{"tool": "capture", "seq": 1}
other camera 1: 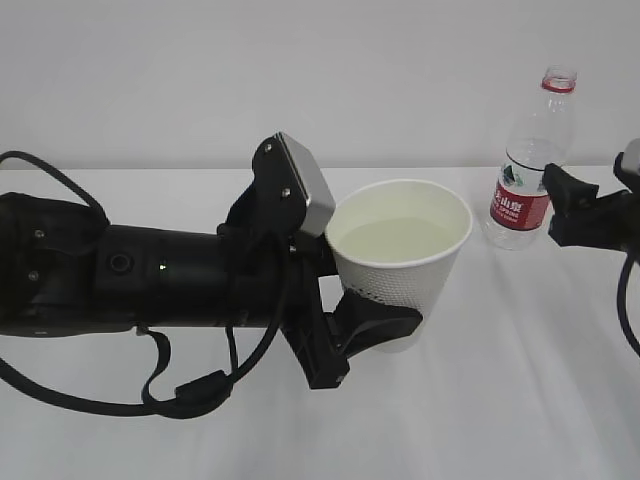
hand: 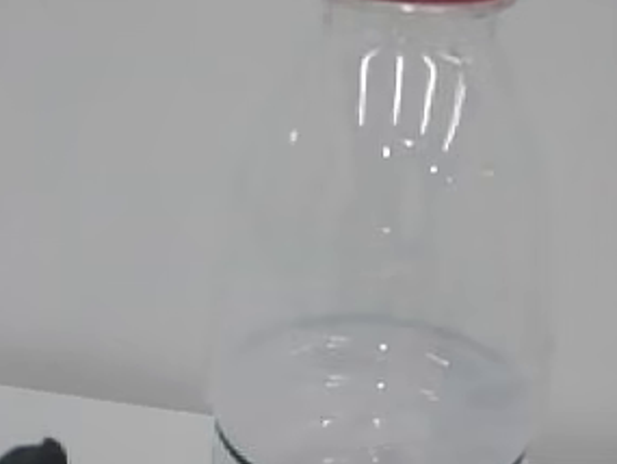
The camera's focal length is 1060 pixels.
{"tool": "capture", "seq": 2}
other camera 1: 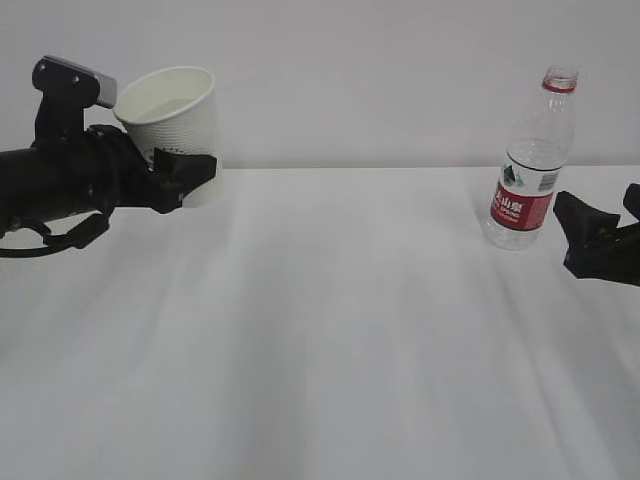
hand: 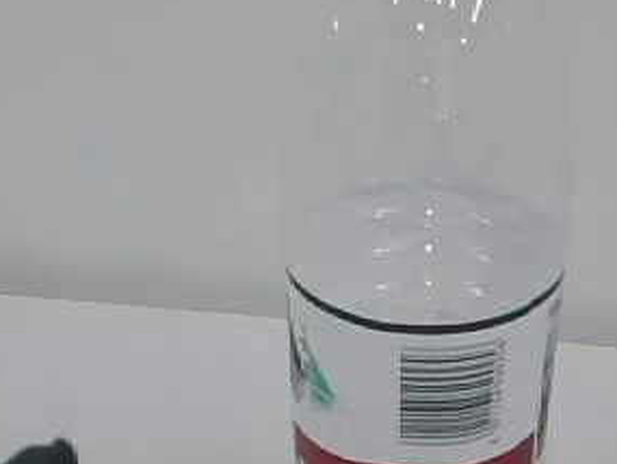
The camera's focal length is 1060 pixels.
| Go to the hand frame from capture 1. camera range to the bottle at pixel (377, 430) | 7.1 inches |
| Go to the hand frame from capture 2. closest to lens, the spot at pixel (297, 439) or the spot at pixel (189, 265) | the spot at pixel (297, 439) |
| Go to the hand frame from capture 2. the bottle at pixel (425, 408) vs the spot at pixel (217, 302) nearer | the bottle at pixel (425, 408) |
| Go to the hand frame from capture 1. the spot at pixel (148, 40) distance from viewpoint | 14.8 inches |
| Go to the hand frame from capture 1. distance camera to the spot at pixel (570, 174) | 14.5 inches |
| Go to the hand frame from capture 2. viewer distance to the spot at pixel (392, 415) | 8.8 inches |
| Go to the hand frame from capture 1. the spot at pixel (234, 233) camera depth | 15.9 inches |
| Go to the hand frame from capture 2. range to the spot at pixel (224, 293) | 18.8 inches |
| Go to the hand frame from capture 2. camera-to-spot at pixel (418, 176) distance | 8.2 inches |
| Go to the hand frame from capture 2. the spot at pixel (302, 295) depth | 8.9 inches |
